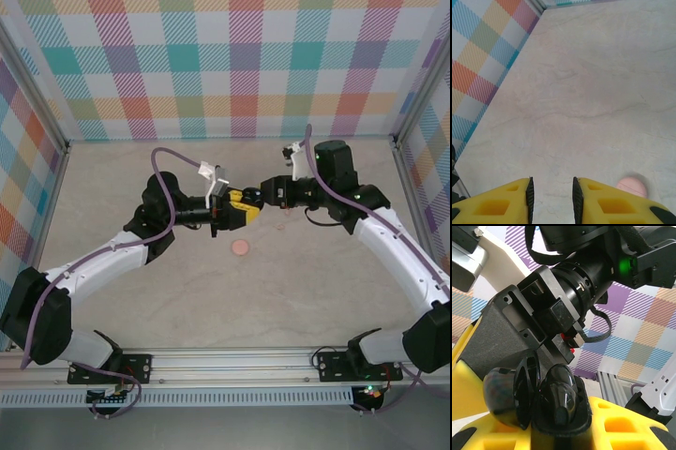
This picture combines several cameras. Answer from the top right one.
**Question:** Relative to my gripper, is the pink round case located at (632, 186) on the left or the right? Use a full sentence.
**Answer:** The side of the gripper that the pink round case located at (632, 186) is on is the right.

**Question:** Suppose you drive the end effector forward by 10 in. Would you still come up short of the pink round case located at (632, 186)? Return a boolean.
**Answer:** false

